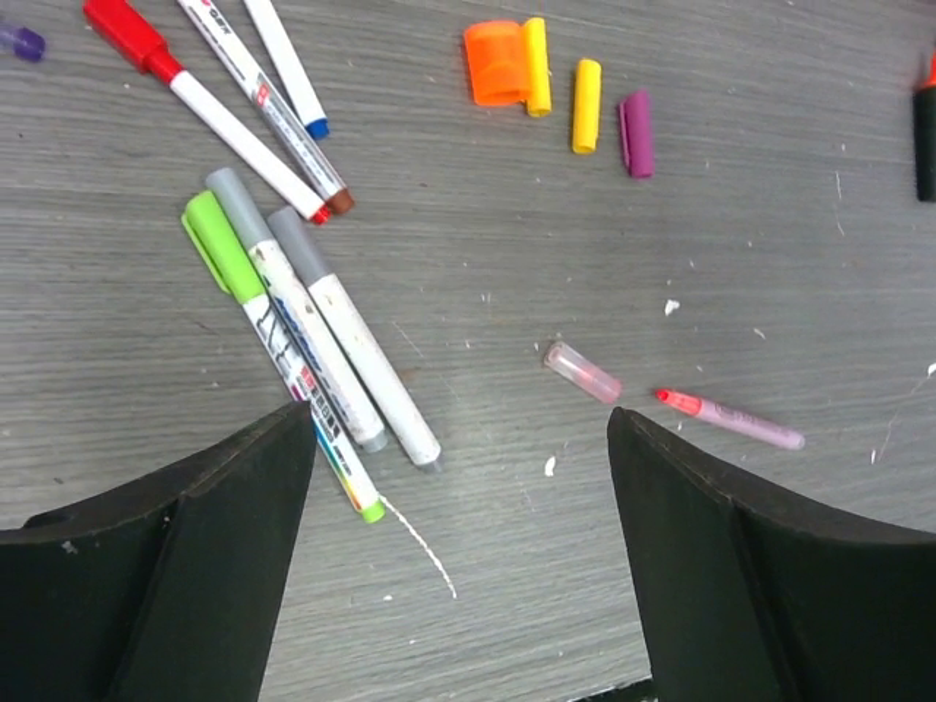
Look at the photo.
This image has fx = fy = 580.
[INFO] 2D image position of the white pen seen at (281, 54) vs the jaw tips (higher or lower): higher
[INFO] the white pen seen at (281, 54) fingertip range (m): 0.17
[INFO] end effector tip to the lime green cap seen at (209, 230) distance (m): 0.12
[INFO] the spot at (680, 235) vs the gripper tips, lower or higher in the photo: higher
